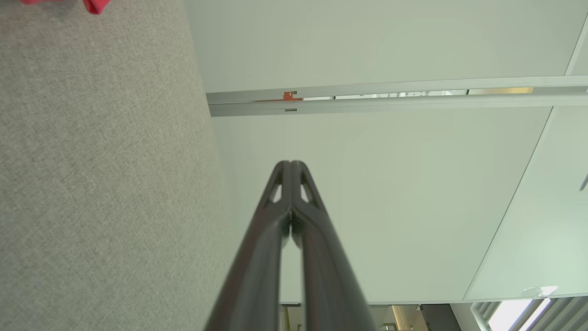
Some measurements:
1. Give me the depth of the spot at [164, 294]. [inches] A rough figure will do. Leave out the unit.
10
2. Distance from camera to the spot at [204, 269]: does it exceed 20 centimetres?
yes
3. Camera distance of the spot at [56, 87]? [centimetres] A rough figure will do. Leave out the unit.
15
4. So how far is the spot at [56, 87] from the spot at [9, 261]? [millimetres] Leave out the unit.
100
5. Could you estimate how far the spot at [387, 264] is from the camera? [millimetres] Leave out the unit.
1079
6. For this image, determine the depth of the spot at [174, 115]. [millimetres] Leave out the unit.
286
